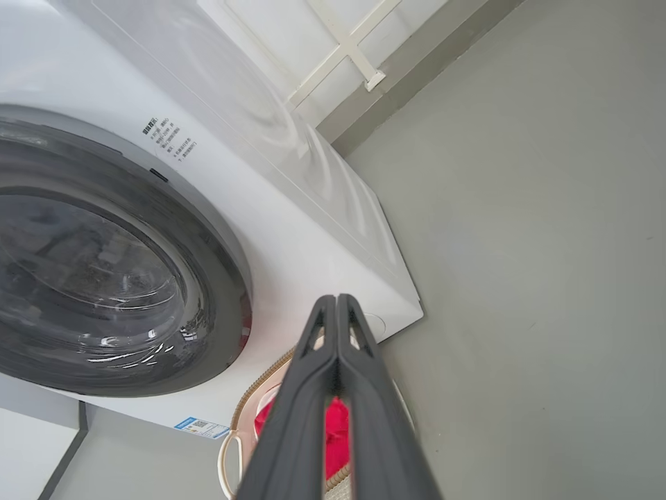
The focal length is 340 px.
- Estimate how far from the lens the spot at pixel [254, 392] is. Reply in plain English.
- The spot at pixel [254, 392] lies at roughly 0.598 metres from the camera.
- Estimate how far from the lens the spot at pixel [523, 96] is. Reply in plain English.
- The spot at pixel [523, 96] lies at roughly 0.745 metres from the camera.
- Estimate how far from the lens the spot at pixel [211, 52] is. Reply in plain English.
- The spot at pixel [211, 52] lies at roughly 0.499 metres from the camera.
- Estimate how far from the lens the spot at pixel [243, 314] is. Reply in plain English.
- The spot at pixel [243, 314] lies at roughly 0.464 metres from the camera.
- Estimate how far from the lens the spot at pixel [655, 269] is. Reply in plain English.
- The spot at pixel [655, 269] lies at roughly 0.401 metres from the camera.
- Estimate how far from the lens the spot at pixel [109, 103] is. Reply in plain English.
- The spot at pixel [109, 103] lies at roughly 0.333 metres from the camera.
